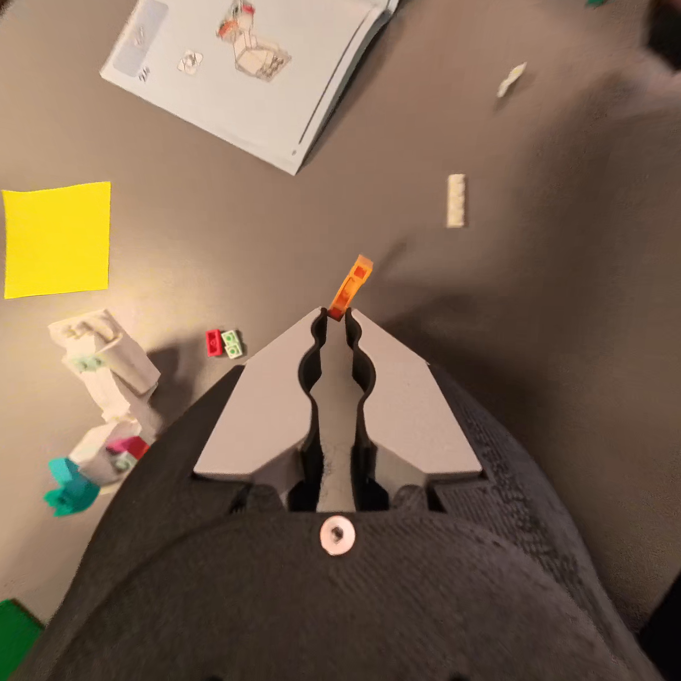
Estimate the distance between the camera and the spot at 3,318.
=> About 7.8 inches.
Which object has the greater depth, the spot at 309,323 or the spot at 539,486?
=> The spot at 309,323, by depth.
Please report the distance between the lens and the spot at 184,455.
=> 2.6 inches, roughly.
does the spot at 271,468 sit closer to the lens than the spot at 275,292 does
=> Yep
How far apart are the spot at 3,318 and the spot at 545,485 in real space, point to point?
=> Roughly 12.3 inches in a straight line.
